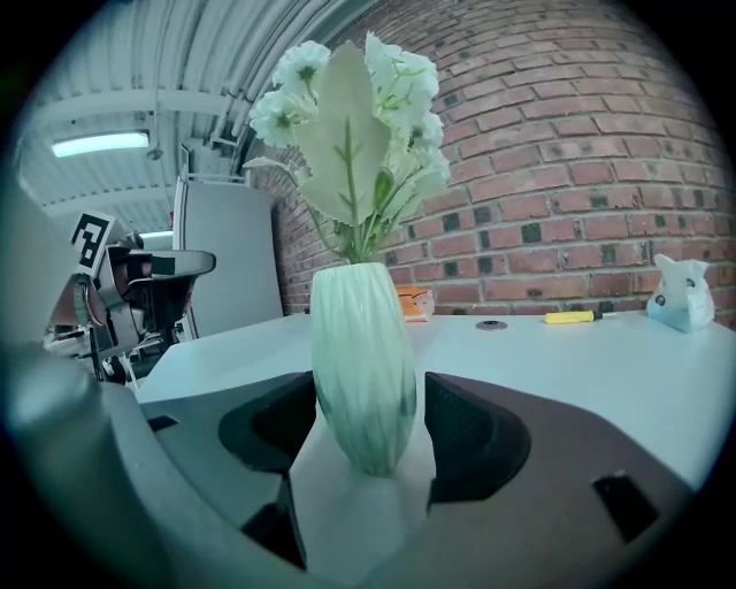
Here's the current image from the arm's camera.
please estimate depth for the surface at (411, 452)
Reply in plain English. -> The camera is 9.3 cm from the surface at (411, 452).
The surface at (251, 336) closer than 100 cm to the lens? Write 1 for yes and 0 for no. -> 1
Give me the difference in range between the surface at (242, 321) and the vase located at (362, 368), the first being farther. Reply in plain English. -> Around 73.3 cm, I think.
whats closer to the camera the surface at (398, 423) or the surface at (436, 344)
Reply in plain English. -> The surface at (398, 423) is closer to the camera.
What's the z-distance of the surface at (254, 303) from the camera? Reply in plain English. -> The surface at (254, 303) sits about 85.8 cm away.
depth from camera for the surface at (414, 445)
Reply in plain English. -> Its depth is about 9.8 cm.
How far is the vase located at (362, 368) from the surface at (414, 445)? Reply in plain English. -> Roughly 9.1 cm in a straight line.
